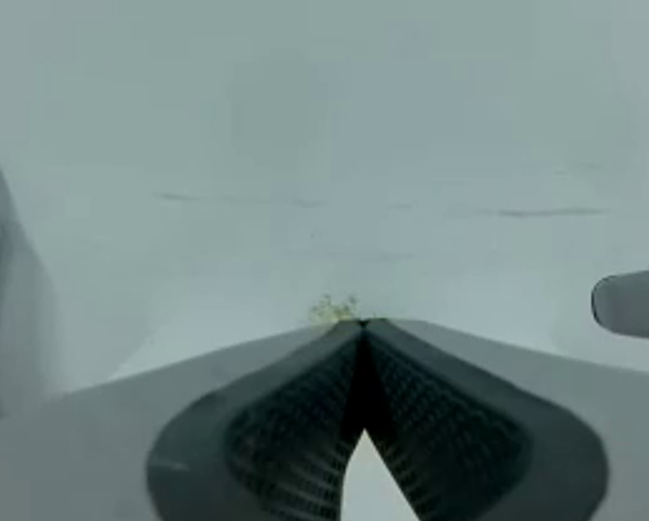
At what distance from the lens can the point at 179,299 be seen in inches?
32.80

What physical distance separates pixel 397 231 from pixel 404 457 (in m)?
0.708

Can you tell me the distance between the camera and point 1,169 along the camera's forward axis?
767 millimetres

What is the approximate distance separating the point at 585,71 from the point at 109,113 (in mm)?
1130

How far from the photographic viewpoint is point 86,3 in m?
0.672

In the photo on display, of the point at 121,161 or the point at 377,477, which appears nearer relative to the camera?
the point at 377,477

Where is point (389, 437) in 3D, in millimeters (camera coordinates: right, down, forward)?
(19, 56, 120)

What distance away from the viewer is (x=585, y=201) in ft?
2.594

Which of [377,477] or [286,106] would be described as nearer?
[377,477]

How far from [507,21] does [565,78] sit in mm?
200

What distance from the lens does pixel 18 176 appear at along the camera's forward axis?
0.771 metres

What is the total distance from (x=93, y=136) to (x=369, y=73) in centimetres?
62.9

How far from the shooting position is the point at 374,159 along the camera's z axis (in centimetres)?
76.3

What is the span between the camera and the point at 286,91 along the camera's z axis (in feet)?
2.388

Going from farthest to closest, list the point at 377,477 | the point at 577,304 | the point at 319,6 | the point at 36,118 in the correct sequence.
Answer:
the point at 577,304
the point at 36,118
the point at 319,6
the point at 377,477

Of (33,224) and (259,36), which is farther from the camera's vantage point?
(33,224)

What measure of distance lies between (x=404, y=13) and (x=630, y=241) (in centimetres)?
80.9

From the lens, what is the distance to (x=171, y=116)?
0.740 meters

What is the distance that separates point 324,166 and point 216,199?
23.7 cm

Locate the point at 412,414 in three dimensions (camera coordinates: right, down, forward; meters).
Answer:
(0.024, 0.044, 0.107)

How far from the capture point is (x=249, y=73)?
718 mm

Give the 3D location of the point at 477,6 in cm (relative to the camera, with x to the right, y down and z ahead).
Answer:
(35.0, -55.7, 67.7)

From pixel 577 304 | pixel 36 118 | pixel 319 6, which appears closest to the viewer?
pixel 319 6
